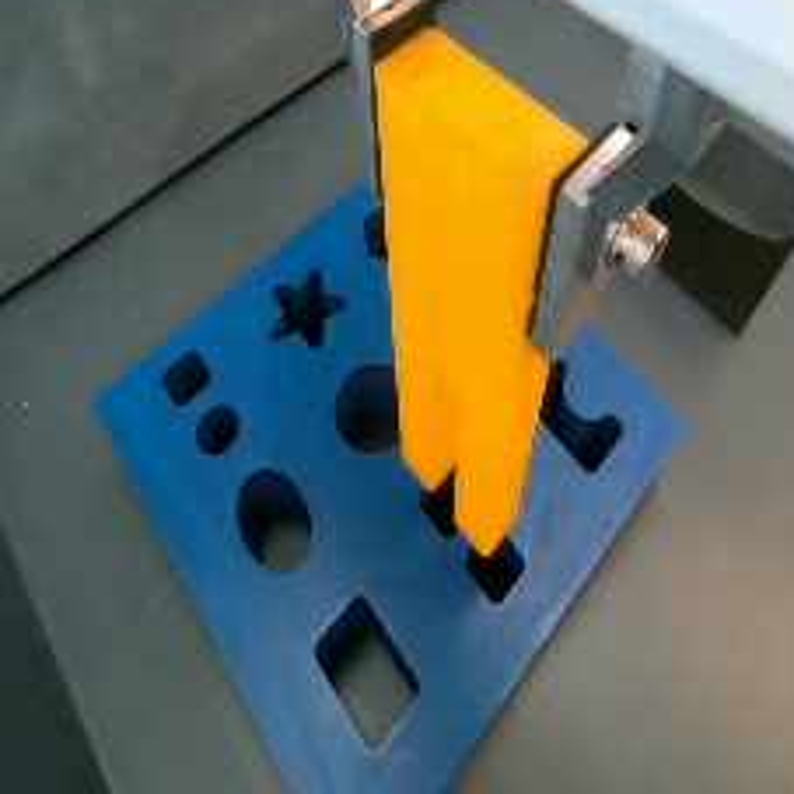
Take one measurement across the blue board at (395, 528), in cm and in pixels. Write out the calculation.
Actual size ≈ 23.7 cm
Edge pixels: (149, 360), (548, 632)
Size in the image = √((548 - 149)² + (632 - 360)²) = 483 px
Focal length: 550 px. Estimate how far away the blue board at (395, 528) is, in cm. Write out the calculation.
Depth = focal length · actual size / size in the image = 550 · 23.7 / 483 = 27.0 cm
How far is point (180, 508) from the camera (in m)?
0.269
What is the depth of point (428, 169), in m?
0.134
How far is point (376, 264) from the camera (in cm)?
33.8
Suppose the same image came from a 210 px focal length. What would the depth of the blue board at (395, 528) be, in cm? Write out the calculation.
Depth = focal length · actual size / size in the image = 210 · 23.7 / 483 = 10.3 cm
